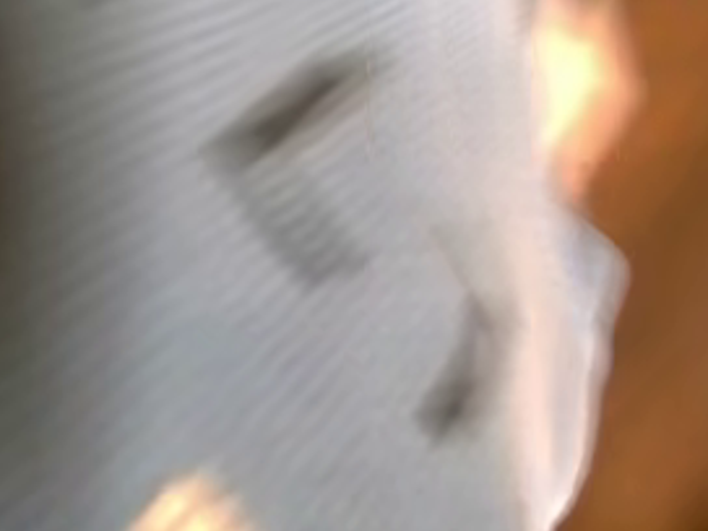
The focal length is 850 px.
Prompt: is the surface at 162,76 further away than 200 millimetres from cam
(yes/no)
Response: No.

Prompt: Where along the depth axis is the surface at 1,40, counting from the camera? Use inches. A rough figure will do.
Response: 5 inches.

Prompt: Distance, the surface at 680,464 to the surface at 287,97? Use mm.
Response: 338 millimetres.

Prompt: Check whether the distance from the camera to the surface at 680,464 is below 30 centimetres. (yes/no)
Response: No.

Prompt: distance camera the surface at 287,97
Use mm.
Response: 165 millimetres.

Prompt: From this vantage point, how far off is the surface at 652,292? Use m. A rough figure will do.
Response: 0.33 metres.

